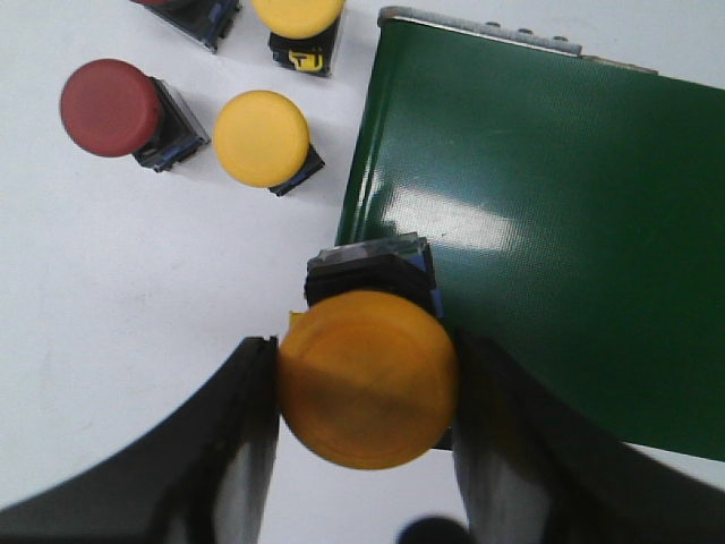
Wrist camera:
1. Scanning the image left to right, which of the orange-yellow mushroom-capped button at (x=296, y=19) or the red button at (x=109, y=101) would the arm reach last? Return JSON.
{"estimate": "the orange-yellow mushroom-capped button"}
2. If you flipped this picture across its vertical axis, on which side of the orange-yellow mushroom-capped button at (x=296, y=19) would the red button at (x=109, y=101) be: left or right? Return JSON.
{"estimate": "right"}
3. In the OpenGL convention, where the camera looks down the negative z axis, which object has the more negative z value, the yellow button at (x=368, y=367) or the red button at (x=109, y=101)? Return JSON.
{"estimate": "the red button"}
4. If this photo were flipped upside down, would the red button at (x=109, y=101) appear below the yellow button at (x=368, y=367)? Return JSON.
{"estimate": "yes"}
